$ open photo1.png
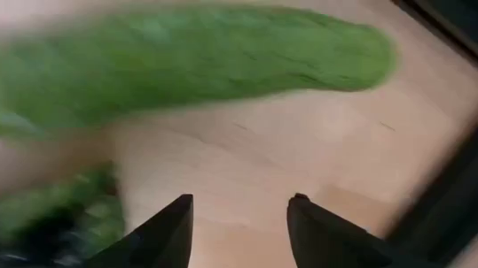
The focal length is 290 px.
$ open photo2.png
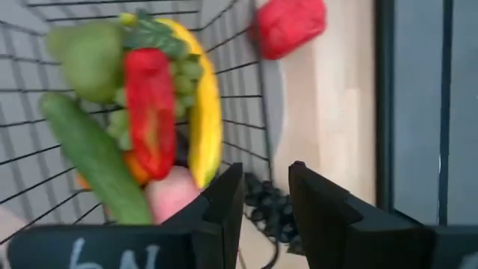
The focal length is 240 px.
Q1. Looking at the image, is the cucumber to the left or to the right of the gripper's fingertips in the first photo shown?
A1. left

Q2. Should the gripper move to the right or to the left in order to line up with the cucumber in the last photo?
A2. left

